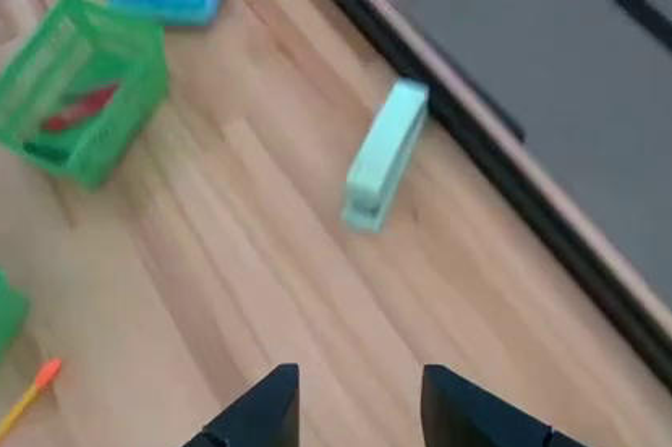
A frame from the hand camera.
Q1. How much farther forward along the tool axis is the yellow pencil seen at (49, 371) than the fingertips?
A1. approx. 27.3 centimetres

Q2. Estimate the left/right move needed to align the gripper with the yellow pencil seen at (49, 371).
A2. left by 22.2 centimetres

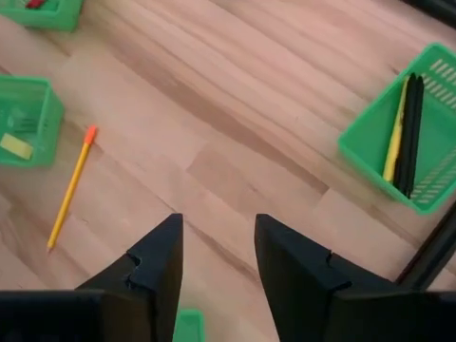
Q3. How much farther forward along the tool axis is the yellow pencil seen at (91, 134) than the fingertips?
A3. approx. 31.5 centimetres

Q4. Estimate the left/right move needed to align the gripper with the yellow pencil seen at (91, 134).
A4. left by 14.7 centimetres

